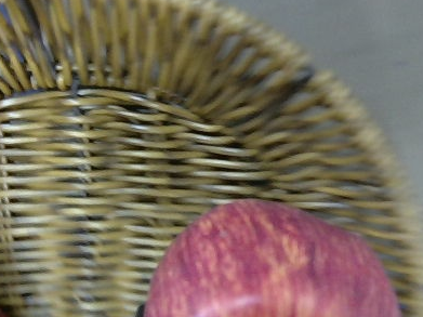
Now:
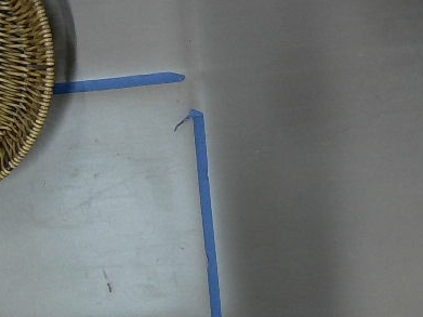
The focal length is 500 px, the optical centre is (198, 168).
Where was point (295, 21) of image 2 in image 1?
out of view
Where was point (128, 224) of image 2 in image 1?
out of view
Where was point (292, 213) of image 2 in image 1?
out of view
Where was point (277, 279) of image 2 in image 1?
out of view
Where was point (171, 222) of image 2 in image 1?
out of view
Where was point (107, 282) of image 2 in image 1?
out of view
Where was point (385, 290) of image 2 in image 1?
out of view
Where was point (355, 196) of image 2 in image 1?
out of view
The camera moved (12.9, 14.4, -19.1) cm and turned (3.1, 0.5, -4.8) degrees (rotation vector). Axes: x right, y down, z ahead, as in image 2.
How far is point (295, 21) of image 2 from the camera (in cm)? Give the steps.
Match in image 1: out of view, so can't triangulate
Estimated depth: about 44.3 cm
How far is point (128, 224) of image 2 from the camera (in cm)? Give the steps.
Match in image 1: out of view, so can't triangulate
Estimated depth: about 47.7 cm
